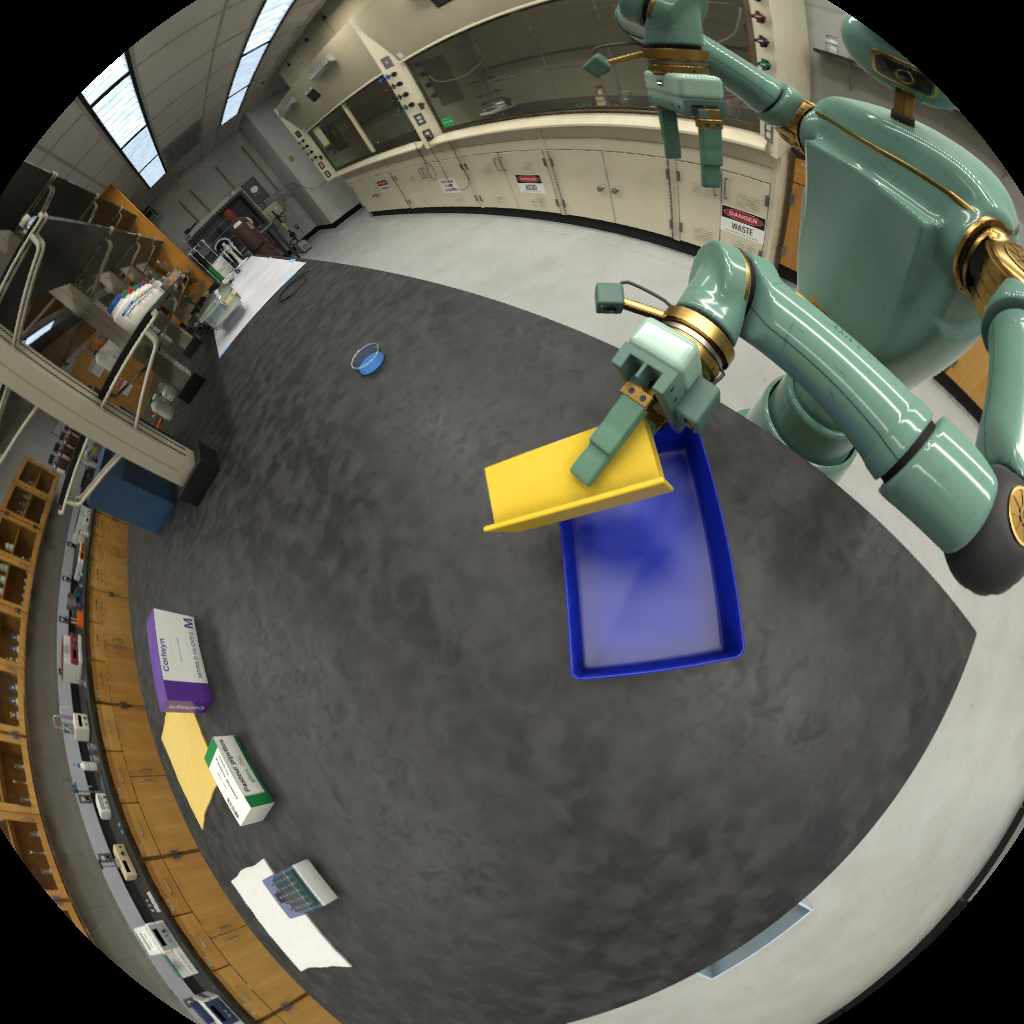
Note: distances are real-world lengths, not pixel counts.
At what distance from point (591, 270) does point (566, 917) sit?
2600mm

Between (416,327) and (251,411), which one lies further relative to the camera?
(251,411)

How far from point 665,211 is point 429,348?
6.497ft

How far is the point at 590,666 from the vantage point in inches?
14.74

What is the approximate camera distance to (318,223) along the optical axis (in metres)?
4.366

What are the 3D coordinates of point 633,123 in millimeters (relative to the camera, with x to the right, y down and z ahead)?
(609, -1946, 981)

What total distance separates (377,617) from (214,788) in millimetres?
713

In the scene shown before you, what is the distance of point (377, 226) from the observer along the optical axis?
3.387 meters

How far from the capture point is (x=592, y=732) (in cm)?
34.9

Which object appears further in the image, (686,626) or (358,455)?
(358,455)

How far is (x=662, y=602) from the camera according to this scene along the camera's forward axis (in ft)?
1.226

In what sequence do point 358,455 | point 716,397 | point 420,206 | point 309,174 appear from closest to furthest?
point 716,397 → point 358,455 → point 420,206 → point 309,174

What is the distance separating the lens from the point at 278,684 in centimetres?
49.9

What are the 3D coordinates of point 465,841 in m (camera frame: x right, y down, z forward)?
(-0.061, 0.431, 0.333)

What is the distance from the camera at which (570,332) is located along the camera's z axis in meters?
0.549

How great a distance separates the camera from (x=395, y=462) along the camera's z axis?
22.25 inches

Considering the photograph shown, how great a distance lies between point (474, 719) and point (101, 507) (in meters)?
1.349

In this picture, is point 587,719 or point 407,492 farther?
point 407,492

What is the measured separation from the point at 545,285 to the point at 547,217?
3.234 ft

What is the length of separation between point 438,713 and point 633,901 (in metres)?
0.372

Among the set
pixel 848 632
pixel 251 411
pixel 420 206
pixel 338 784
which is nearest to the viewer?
pixel 848 632

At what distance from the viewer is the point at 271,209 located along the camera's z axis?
10.540 feet

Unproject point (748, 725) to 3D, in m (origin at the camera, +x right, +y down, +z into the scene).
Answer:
(0.264, 0.238, 0.294)
